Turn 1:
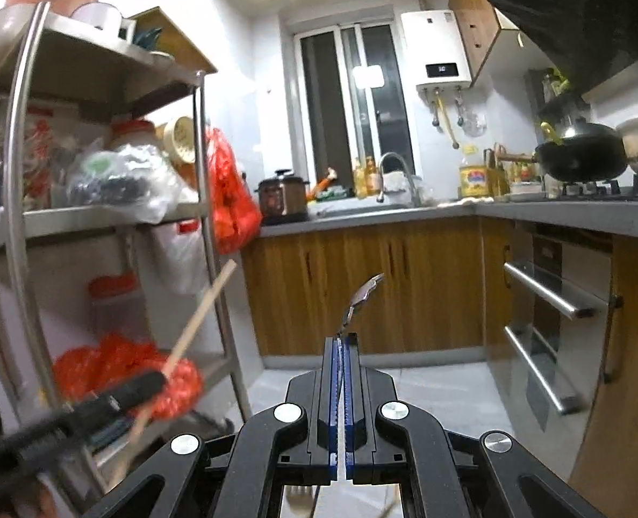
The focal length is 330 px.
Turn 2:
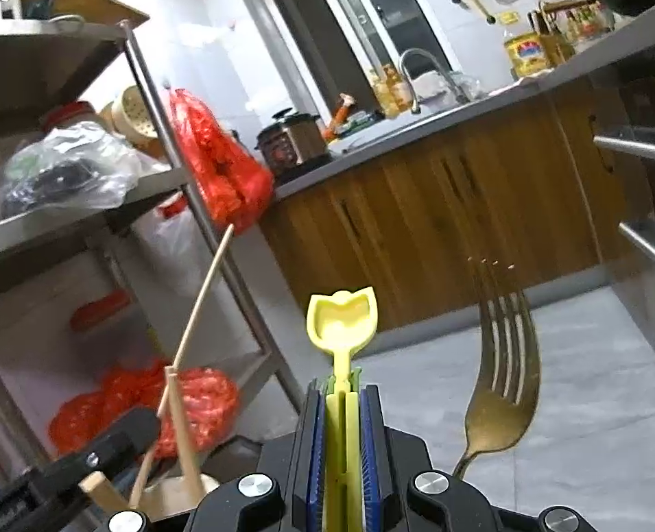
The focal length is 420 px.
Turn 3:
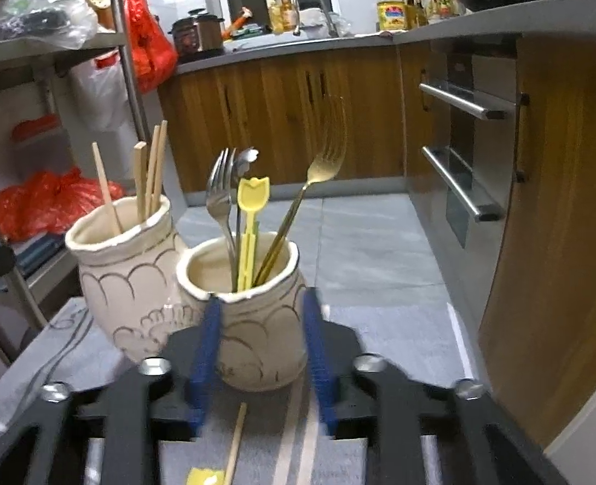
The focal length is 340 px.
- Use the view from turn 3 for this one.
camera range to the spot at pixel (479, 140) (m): 0.64
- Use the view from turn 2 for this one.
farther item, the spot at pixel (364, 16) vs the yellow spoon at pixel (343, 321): spot at pixel (364, 16)
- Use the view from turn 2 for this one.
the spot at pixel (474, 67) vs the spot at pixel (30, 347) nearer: spot at pixel (30, 347)
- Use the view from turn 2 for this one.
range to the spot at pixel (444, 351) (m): 1.49
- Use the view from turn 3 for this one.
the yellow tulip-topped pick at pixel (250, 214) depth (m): 0.23
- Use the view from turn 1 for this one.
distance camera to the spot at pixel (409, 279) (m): 1.50
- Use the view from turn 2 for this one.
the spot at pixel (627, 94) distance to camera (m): 0.57
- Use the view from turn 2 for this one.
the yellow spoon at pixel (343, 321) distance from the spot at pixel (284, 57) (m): 2.19
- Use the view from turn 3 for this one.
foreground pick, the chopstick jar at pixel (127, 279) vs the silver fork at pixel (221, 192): chopstick jar
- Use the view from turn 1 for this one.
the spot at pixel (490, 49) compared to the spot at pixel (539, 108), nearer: spot at pixel (490, 49)
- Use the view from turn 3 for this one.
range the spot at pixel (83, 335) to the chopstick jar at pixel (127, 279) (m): 0.17
